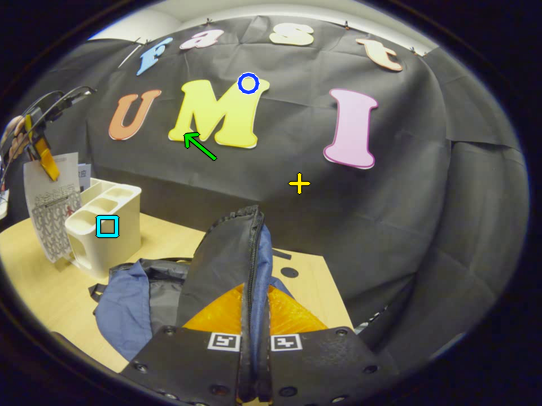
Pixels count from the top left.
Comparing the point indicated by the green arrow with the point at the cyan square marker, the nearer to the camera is the point at the cyan square marker.
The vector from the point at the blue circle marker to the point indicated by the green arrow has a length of 31.9 centimetres.
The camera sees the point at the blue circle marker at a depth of 53.5 centimetres.
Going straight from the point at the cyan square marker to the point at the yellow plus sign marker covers 53.2 centimetres.
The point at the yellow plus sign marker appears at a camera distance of 56.4 centimetres.
